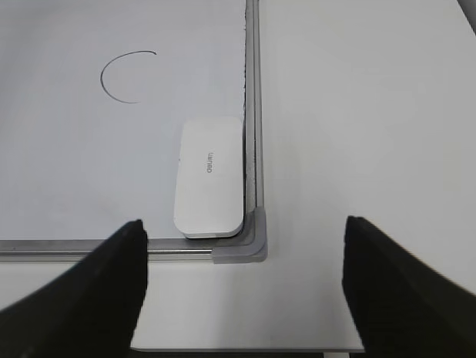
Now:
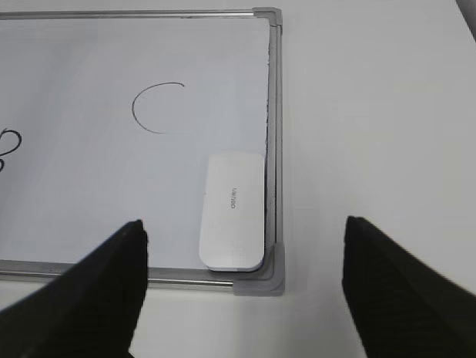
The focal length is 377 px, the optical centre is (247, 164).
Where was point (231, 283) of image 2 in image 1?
[210, 250]
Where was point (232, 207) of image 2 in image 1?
[209, 171]
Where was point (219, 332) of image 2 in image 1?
[199, 301]
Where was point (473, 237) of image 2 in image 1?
[460, 193]
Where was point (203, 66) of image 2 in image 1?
[176, 33]
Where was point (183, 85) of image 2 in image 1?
[155, 53]
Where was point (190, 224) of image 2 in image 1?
[165, 193]
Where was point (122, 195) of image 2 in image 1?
[91, 167]
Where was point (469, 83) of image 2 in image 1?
[452, 42]
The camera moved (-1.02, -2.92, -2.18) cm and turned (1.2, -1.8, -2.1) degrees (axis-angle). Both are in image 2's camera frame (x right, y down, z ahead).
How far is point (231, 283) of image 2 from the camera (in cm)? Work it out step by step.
In image 1: (210, 250)
Lens distortion: small
Corrected for the turn = (210, 250) rotated by (-1.2, 1.8, 2.1) degrees = (218, 257)
Parallax in y = 257 - 283 = -26 px
Pixels from centre = 257 - 164 = 93 px
Depth = (focal length * move down - pixels from centre * move ahead) / parallax = (377 * (-2.92) - 93 * (-2.18)) / (-26) = (-1100.84 - (-202.74)) / (-26) = -898.1 / (-26) = 34.5 cm
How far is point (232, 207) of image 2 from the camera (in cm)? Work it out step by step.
In image 1: (209, 171)
Lens distortion: small
Corrected for the turn = (209, 171) rotated by (-1.2, 1.8, 2.1) degrees = (221, 178)
Parallax in y = 178 - 207 = -29 px
Pixels from centre = 178 - 164 = 14 px
Depth = (focal length * move down - pixels from centre * move ahead) / parallax = (377 * (-2.92) - 14 * (-2.18)) / (-29) = (-1100.84 - (-30.52)) / (-29) = -1070.32 / (-29) = 36.9 cm
